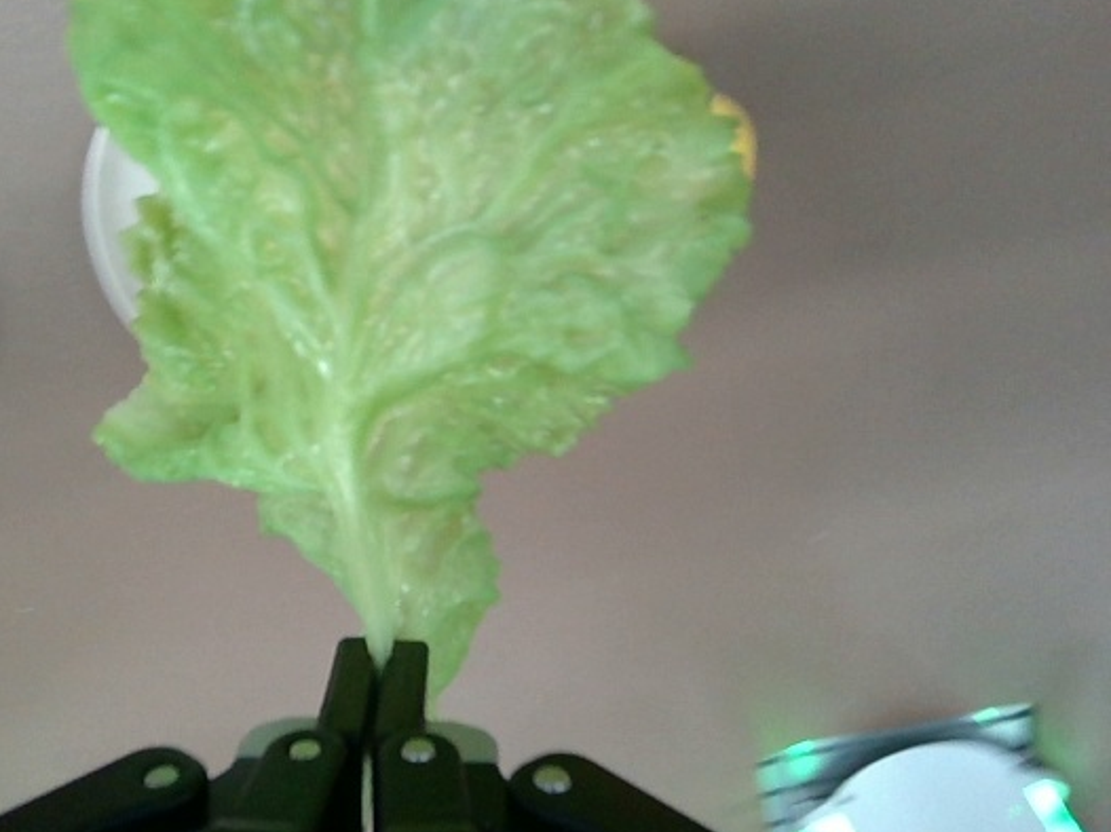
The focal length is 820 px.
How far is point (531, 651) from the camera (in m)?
0.56
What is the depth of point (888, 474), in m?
0.48
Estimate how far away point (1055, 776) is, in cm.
60.7
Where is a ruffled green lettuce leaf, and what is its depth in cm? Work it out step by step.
Pixel: (442, 220)
Opposite edges: (74, 2), (613, 399)
Size in the image = √((613 - 74)² + (399 - 2)²) = 669 px
Real size ≈ 11.8 cm
Depth = focal length · real size / size in the image = 820 · 11.8 / 669 = 14.5 cm
